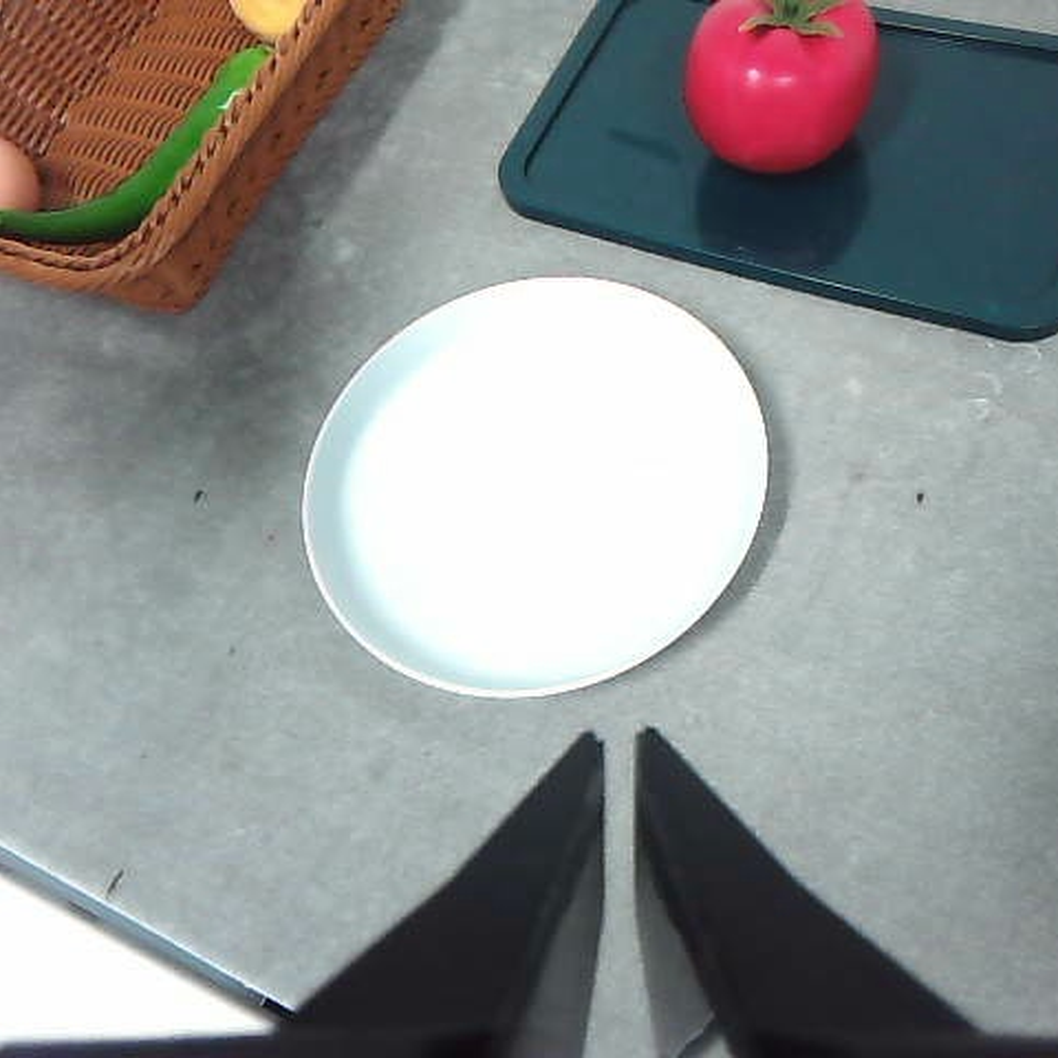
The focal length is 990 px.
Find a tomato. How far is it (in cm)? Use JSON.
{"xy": [781, 80], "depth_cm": 39.3}
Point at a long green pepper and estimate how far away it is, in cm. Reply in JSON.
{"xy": [137, 186], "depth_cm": 46.8}
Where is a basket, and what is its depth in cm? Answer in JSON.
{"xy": [137, 122], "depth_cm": 53.8}
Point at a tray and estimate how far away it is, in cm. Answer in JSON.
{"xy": [997, 199], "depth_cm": 42.7}
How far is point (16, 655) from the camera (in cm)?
41.3
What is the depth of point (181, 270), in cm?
45.5
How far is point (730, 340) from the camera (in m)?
0.42
